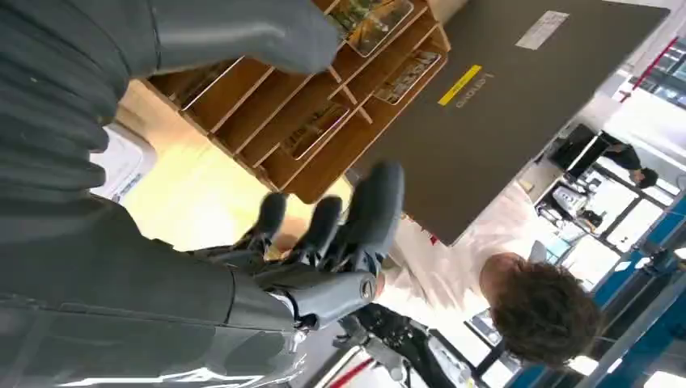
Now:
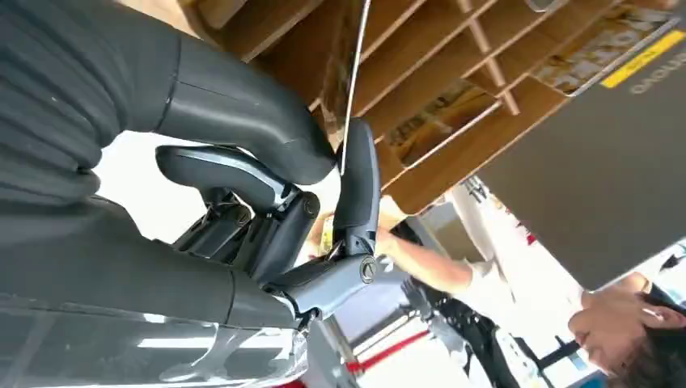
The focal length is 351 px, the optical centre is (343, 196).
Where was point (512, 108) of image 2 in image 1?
[367, 118]
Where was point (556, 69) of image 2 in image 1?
[386, 90]
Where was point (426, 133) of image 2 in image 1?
[308, 136]
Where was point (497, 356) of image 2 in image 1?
[432, 362]
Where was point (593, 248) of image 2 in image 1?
[447, 214]
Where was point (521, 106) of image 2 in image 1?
[372, 116]
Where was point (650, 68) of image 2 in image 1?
[464, 90]
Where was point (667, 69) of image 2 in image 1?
[474, 89]
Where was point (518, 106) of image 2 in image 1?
[370, 117]
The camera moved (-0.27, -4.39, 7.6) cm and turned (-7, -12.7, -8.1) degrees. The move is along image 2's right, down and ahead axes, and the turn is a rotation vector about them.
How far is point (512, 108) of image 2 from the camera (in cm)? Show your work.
Match in image 1: (367, 118)
Lens distortion: small
With the camera's turn undone = (367, 118) rotated by (7, 12.7, 8.1) degrees = (465, 77)
Parallax in x = 465 - 512 = -47 px
Pixels from centre = 465 - 343 = 122 px
Depth = (focal length × move right - pixels from centre × move ahead) / parallax = (351 × (-0.27) - 122 × 7.6) / (-47) = (-94.77 - 927.2) / (-47) = -1021.97 / (-47) = 21.7 cm
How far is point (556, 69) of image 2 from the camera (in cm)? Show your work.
Match in image 1: (386, 90)
Lens distortion: small
With the camera's turn undone = (386, 90) rotated by (7, 12.7, 8.1) degrees = (492, 47)
Parallax in x = 492 - 556 = -64 px
Pixels from centre = 492 - 343 = 149 px
Depth = (focal length × move right - pixels from centre × move ahead) / parallax = (351 × (-0.27) - 149 × 7.6) / (-64) = (-94.77 - 1132.4) / (-64) = -1227.17 / (-64) = 19.2 cm
